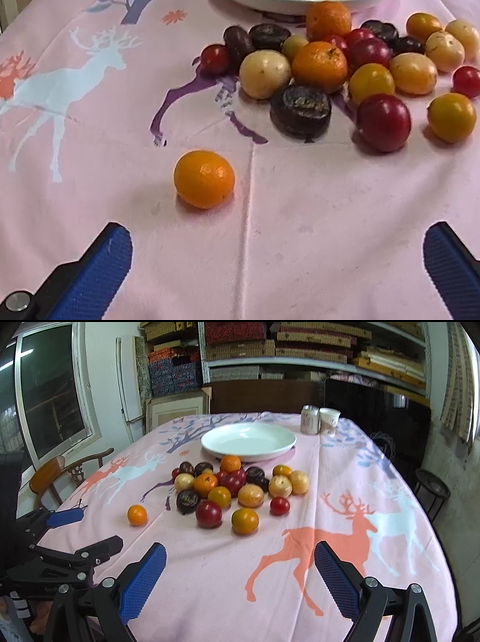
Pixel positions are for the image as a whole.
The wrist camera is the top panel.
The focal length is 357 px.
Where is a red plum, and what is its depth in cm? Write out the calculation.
Location: (383, 123)
Endpoints: (383, 94), (383, 153)
Span in the image = 153 - 94 = 59 px
Real span: about 4.1 cm
Depth = focal length * real span / span in the image = 357 * 4.1 / 59 = 24.8 cm
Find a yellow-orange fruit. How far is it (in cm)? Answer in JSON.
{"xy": [451, 116], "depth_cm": 23.7}
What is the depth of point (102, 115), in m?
0.277
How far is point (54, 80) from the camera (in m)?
0.310
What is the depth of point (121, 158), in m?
0.244
